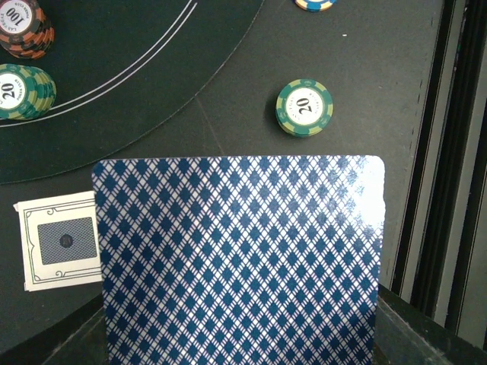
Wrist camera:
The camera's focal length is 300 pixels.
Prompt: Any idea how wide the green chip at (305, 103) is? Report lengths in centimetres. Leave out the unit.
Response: 4.0

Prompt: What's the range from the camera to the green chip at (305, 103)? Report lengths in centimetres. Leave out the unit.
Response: 21.2

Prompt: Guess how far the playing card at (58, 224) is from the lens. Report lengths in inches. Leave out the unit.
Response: 8.3

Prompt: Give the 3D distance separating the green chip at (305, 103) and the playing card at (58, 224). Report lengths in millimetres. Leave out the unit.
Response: 195

